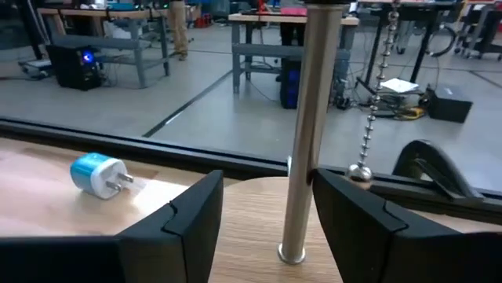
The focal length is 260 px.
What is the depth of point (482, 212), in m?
0.199
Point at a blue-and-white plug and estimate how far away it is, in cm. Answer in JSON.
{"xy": [98, 174], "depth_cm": 20.7}
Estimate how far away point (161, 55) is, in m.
3.729
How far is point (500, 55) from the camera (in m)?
4.353
